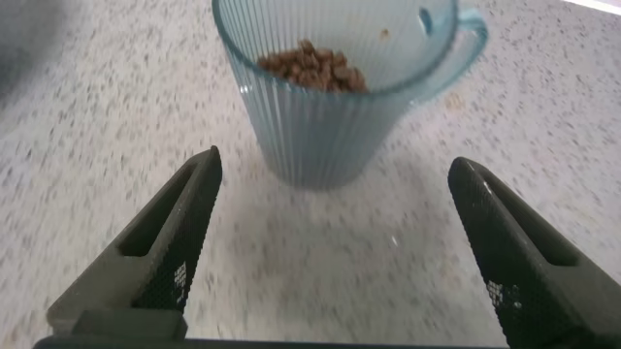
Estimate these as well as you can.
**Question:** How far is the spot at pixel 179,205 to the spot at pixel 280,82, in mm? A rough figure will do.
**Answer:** 49 mm

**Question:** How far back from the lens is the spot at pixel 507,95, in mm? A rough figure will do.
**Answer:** 233 mm

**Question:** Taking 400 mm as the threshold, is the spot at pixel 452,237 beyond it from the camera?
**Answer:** no

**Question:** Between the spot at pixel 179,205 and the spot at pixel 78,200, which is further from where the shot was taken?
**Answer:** the spot at pixel 78,200

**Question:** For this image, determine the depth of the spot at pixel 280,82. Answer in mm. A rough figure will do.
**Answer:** 101 mm

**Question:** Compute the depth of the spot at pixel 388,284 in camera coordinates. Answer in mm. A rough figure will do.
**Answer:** 179 mm

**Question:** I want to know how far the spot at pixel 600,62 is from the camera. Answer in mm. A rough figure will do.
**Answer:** 251 mm

